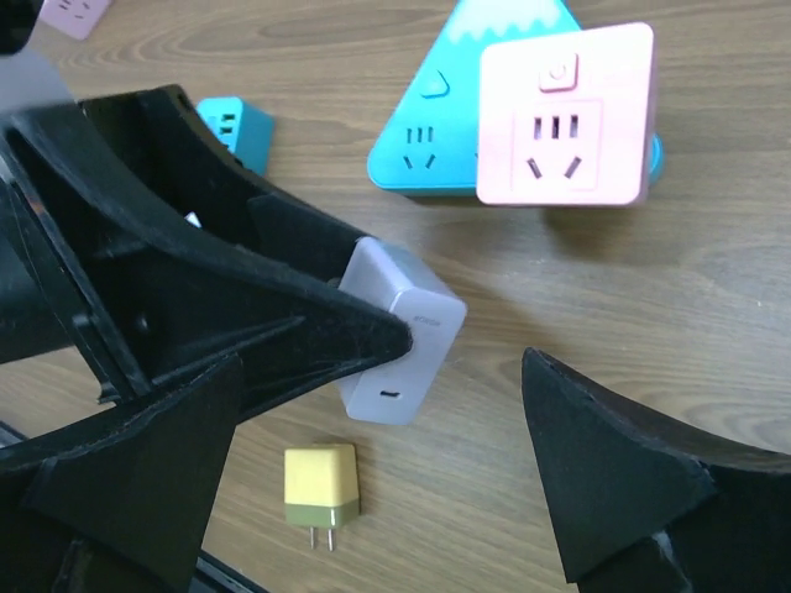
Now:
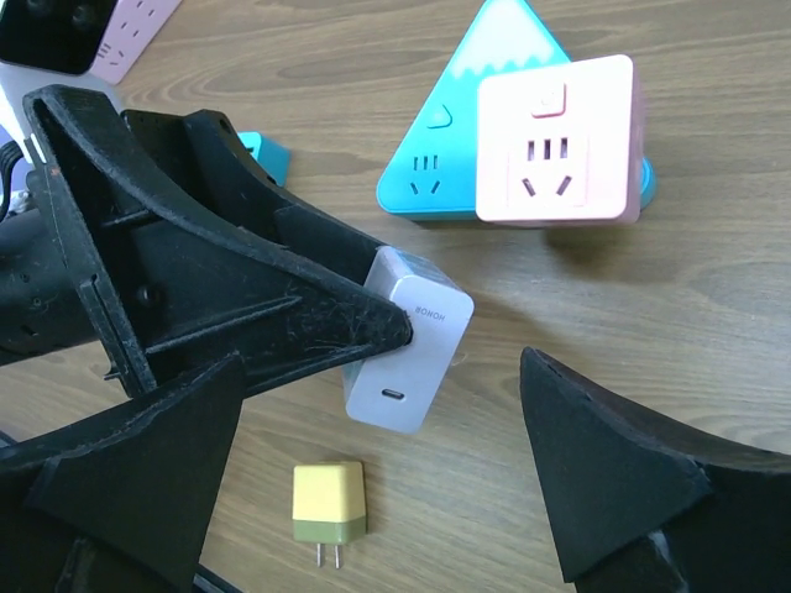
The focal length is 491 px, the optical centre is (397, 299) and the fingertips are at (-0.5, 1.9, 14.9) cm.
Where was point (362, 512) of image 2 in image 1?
[355, 495]
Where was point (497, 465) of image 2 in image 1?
[493, 449]
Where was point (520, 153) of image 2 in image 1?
[526, 131]
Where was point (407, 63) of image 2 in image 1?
[399, 23]
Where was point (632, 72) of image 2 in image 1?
[652, 43]
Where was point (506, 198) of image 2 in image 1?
[509, 180]
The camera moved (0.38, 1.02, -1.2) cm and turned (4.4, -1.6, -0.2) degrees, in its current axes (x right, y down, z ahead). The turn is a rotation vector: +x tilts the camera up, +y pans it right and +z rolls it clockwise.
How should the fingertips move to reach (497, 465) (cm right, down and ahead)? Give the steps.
Same point in image 1: (493, 449)
Lens distortion: small
Corrected for the turn = (493, 449) rotated by (-4.4, 1.6, 0.2) degrees = (510, 493)
Shift in y = 493 − 465 = 28 px
Pixels from centre = 493 − 299 = 194 px
Depth = (focal length × move down − pixels from centre × move ahead) ÷ shift = (491 × 1.02 − 194 × (-1.2)) ÷ 28 = (500.82 − (-232.8)) ÷ 28 = 733.62 ÷ 28 = 26.2 cm
Right of the camera = (x − centre x) × depth ÷ focal length = (497 − 397) × 26.2 ÷ 491 = 5.3 cm
Down from the camera = (y − centre y) × depth ÷ focal length = (465 − 299) × 26.2 ÷ 491 = 8.9 cm
Offset = (right, down, depth) − fingertips = (5.3, 8.9, 26.2) − (-0.5, 1.9, 14.9) = (5.8, 7.0, 11.3) cm
Would closing now pinch that exact spot? no
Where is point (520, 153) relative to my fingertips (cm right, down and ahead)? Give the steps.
Same point in image 1: (526, 131)
Lens distortion: small
Corrected for the turn = (526, 131) rotated by (-4.4, 1.6, 0.2) degrees = (538, 171)
Shift in x = 538 − 520 = 18 px
Pixels from centre = 538 − 397 = 141 px
Depth = (focal length × move right − pixels from centre × move ahead) ÷ shift = (491 × 0.38 − 141 × (-1.2)) ÷ 18 = (186.58 − (-169.2)) ÷ 18 = 355.78 ÷ 18 = 19.8 cm
Right of the camera = (x − centre x) × depth ÷ focal length = (520 − 397) × 19.8 ÷ 491 = 5.0 cm
Down from the camera = (y − centre y) × depth ÷ focal length = (153 − 299) × 19.8 ÷ 491 = -5.9 cm
Offset = (right, down, depth) − fingertips = (5.0, -5.9, 19.8) − (-0.5, 1.9, 14.9) = (5.5, -7.8, 4.9) cm
Would closing now pinch that exact spot? no
